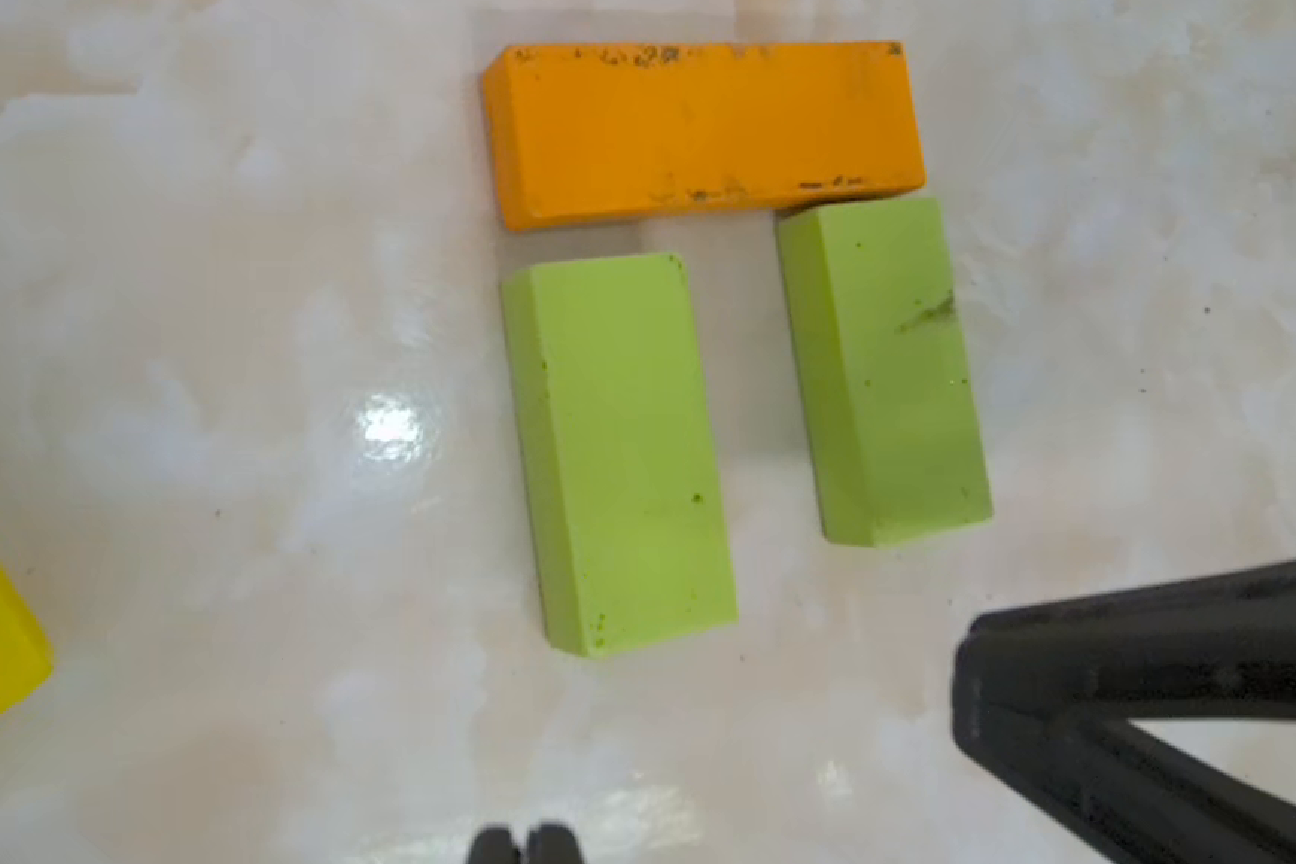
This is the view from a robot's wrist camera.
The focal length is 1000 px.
A grasp on the chipped orange rectangular block at 626,130 requires a jaw opening of about 0.028 metres.
The image puts the chipped orange rectangular block at 626,130 at a depth of 0.173 metres.
The lime green block at 596,322 is roughly 0.032 metres across.
The lime green block at 596,322 and the chipped orange rectangular block at 626,130 are 0.032 metres apart.
